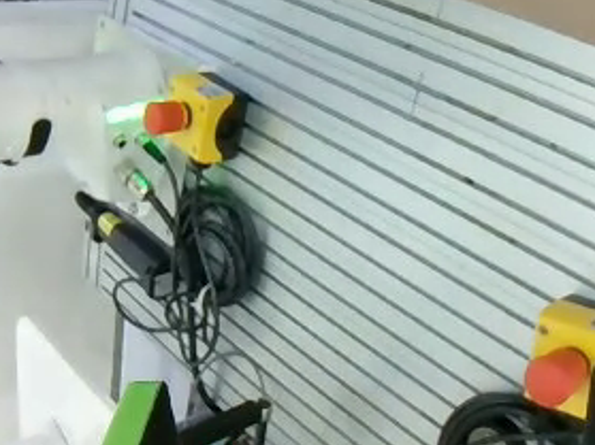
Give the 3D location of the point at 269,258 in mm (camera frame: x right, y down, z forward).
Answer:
(-31, 41, 869)

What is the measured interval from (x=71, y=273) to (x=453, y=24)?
91.7 cm

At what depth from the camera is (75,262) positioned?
4.338ft

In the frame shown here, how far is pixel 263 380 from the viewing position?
0.920 meters

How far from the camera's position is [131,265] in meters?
1.016

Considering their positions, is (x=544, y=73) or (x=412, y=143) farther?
(x=412, y=143)

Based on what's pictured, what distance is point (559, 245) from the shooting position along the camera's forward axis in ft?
1.976

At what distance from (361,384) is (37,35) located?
0.746 metres

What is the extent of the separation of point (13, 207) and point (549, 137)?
38.61 inches

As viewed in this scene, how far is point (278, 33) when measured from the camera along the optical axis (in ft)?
2.594

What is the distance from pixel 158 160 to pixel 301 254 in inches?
8.70

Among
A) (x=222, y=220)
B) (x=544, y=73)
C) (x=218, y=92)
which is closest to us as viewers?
(x=544, y=73)

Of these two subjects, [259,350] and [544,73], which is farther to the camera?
[259,350]

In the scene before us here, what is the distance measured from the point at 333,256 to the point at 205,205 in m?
0.185

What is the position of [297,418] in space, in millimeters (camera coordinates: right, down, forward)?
(-2, 229, 889)

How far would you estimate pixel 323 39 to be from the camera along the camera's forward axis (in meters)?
0.746

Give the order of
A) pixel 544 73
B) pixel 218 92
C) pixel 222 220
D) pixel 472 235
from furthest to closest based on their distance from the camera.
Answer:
pixel 222 220, pixel 218 92, pixel 472 235, pixel 544 73

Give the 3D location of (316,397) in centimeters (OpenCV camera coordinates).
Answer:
(2.0, 19.6, 85.9)

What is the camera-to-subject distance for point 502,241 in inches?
25.28

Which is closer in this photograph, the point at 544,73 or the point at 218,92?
the point at 544,73

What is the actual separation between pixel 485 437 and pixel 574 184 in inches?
9.66

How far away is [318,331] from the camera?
83.5 cm

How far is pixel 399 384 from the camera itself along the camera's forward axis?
0.763 metres
